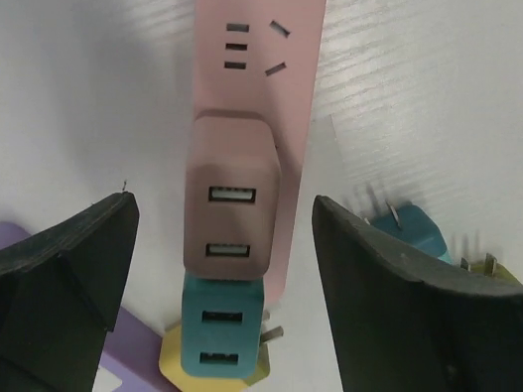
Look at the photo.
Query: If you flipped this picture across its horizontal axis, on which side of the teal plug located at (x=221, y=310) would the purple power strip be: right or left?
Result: Left
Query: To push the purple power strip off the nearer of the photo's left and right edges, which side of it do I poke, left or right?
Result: Right
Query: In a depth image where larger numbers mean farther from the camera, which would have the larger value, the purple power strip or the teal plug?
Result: The purple power strip
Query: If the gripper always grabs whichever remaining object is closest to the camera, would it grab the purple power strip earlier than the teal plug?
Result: No
